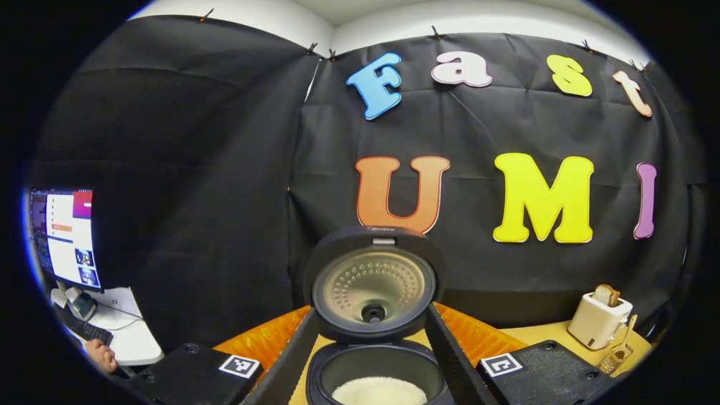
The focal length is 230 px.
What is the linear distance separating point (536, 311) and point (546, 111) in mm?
705

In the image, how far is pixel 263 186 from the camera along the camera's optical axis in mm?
777

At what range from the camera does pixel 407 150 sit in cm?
72.1

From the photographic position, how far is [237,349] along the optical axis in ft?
0.245

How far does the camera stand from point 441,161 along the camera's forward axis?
2.156ft

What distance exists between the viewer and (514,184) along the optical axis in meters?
0.522

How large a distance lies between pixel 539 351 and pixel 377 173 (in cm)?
72.1

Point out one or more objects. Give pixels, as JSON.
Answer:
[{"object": "rice cooker", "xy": [377, 396]}, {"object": "toaster", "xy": [599, 318]}]

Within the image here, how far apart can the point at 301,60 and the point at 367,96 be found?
1.445ft

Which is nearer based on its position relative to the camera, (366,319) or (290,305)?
(366,319)

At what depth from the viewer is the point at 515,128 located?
1.713ft

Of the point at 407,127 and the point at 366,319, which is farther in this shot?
the point at 407,127

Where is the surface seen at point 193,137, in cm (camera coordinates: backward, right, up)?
(-58.1, -56.8, 25.6)

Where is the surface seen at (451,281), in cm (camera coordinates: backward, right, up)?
(-57.8, 26.2, -25.9)

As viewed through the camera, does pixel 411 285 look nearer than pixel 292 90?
Yes

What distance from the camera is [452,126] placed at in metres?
0.646

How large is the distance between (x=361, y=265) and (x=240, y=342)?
9.05 inches

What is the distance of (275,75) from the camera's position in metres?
0.785
